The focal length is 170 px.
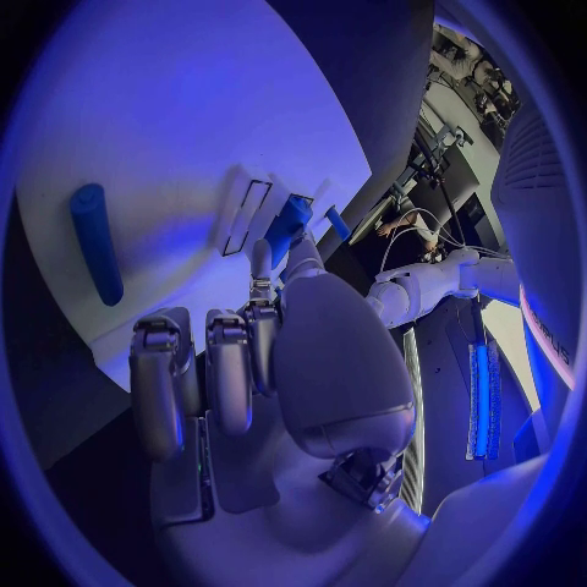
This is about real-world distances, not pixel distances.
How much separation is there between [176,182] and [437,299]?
20.33 inches

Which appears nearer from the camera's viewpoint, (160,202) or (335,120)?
(160,202)

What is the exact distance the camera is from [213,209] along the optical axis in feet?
0.308

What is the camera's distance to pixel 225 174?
81 mm

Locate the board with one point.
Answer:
(159, 122)

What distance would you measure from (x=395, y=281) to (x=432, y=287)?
104 mm

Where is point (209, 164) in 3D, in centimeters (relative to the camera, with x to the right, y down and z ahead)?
(-4.1, -5.3, 6.9)

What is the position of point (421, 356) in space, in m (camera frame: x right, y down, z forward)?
(2.095, 0.804, 2.046)

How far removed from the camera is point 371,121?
0.133 meters

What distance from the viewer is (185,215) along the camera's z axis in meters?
0.081

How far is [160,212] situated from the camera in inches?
2.61

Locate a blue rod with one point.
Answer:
(95, 241)

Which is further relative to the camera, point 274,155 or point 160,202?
point 274,155

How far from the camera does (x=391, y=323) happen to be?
0.329 meters

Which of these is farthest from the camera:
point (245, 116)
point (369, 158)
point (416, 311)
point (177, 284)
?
point (416, 311)

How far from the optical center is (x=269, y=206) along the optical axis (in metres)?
0.111

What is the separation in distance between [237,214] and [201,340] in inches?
8.58

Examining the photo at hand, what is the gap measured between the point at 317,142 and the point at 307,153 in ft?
0.037

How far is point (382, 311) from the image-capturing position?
1.041 feet
